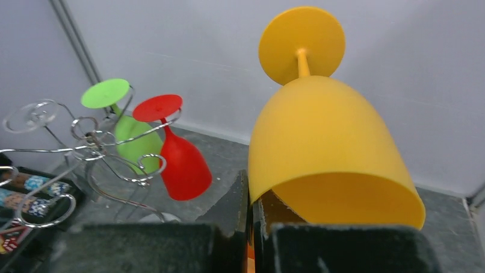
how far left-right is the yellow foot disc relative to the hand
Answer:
4 centimeters to the right
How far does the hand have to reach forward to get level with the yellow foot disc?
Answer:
12 centimeters
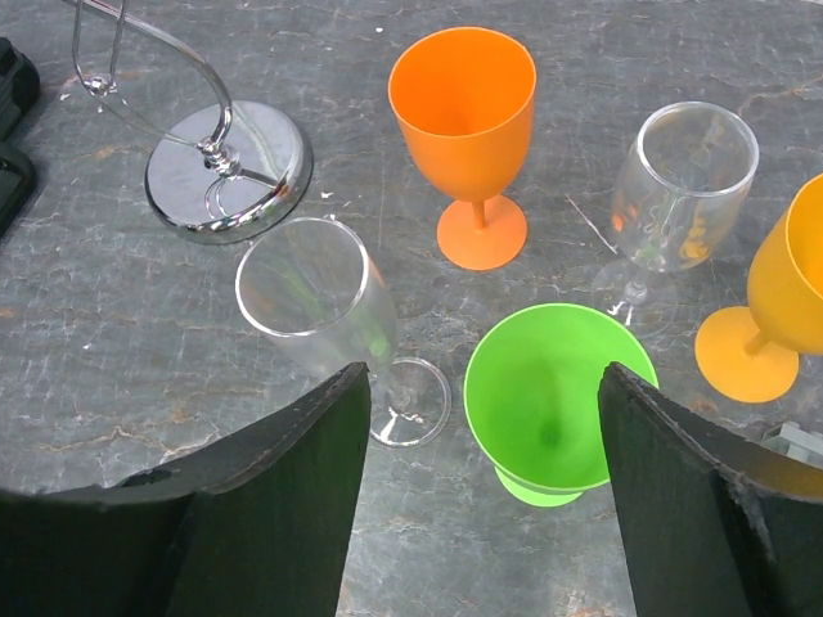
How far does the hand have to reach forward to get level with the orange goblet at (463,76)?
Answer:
25 centimeters
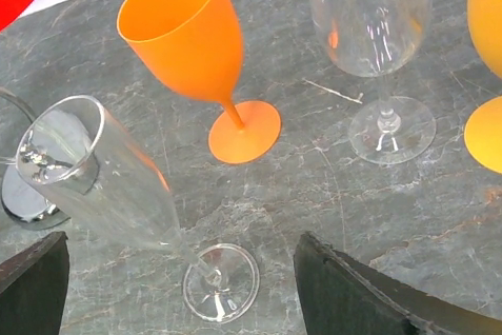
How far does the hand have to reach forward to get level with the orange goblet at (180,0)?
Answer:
26 centimeters
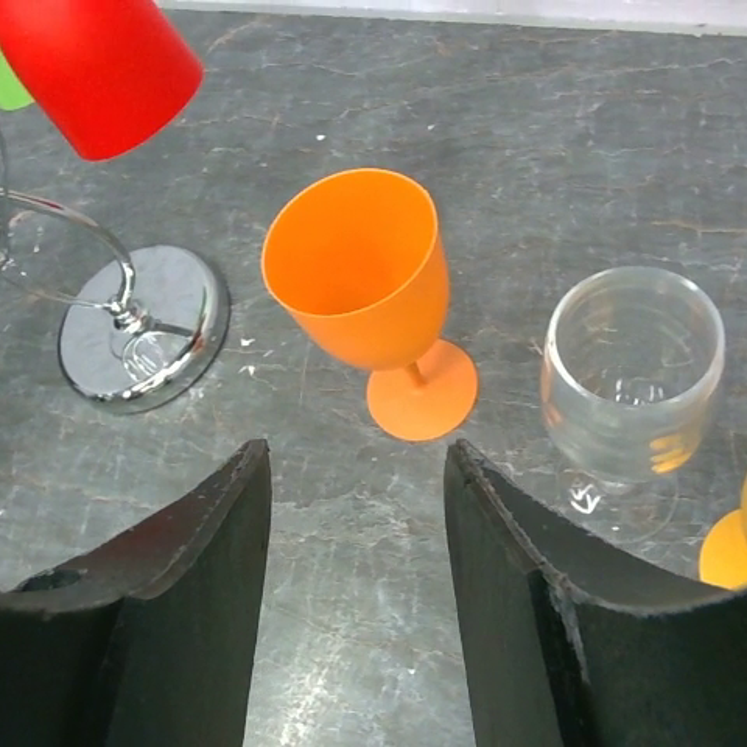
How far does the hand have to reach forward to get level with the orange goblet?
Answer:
19 centimeters
